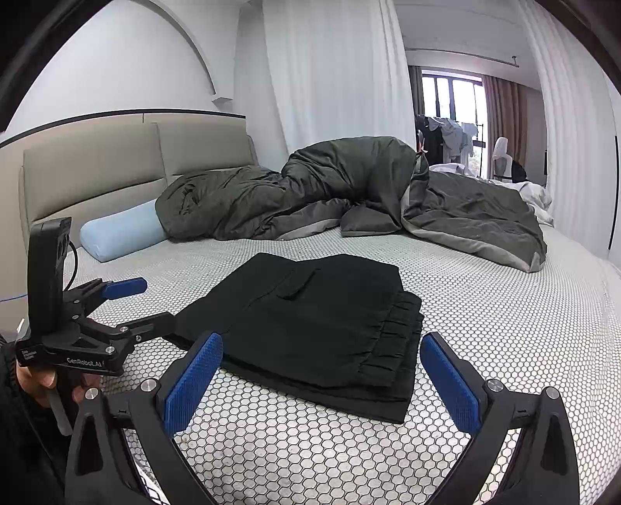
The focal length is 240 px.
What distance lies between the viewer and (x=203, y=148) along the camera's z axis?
1463mm

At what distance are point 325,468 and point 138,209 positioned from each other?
1075 mm

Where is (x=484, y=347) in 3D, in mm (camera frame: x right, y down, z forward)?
(203, 100, 227)

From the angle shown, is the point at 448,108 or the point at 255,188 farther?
the point at 448,108

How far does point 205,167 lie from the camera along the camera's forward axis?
151.6 centimetres

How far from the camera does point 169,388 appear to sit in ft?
0.20

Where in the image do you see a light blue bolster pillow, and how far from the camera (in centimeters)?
[120,228], 66.9 centimeters

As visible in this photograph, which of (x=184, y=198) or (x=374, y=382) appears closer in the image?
(x=374, y=382)

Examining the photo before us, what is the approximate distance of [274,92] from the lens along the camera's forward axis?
5.775 ft

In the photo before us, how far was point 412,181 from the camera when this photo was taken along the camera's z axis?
29.26 inches

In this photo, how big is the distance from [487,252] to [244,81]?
2.48m

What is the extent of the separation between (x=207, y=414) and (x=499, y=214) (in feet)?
3.11

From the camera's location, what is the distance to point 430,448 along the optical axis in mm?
126

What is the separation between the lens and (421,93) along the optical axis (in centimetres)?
315.3

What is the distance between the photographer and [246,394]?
0.19m

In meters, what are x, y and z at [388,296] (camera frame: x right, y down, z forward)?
(0.085, 0.037, 0.278)

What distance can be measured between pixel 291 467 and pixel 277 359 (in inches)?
4.20

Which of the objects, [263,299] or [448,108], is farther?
[448,108]

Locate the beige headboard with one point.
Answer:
(97, 174)
